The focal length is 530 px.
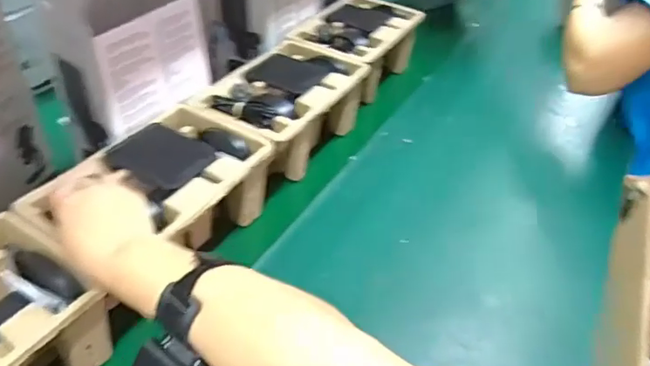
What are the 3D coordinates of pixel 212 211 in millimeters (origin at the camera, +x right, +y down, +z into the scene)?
(-130, 32, 623)

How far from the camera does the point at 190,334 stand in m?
0.361

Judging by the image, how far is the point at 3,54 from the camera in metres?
0.576

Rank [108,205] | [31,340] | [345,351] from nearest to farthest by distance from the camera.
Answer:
[345,351], [31,340], [108,205]

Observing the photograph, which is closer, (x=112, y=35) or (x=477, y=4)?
(x=112, y=35)

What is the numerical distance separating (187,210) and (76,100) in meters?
0.222

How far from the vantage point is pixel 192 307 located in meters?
0.362

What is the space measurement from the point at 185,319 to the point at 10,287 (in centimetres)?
21.3

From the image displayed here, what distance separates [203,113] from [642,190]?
0.550 meters

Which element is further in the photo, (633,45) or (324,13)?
(324,13)

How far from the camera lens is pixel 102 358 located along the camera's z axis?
1.662ft

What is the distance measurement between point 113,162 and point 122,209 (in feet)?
0.411

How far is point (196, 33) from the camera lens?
63.8cm

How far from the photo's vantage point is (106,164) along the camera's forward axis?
0.556 m

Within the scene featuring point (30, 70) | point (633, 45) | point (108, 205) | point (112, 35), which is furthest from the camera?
point (30, 70)

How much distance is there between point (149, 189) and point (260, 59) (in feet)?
0.980

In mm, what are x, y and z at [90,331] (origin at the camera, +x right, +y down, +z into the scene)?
(-208, 130, 488)

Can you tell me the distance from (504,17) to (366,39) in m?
0.491

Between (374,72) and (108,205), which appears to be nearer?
(108,205)

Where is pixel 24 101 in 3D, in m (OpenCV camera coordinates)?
(-0.355, -0.098, 0.632)

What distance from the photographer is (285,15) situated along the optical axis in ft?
2.684

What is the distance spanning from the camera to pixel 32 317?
42.2cm

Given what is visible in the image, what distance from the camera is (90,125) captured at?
0.632 metres
